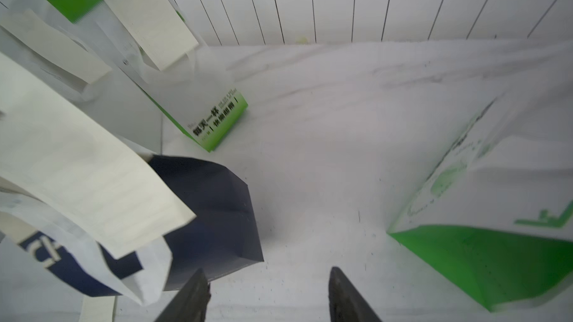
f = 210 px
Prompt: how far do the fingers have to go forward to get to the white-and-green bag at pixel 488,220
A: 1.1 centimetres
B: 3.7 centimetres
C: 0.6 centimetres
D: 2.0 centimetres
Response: B

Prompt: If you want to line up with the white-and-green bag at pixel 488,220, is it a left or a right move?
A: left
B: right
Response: B

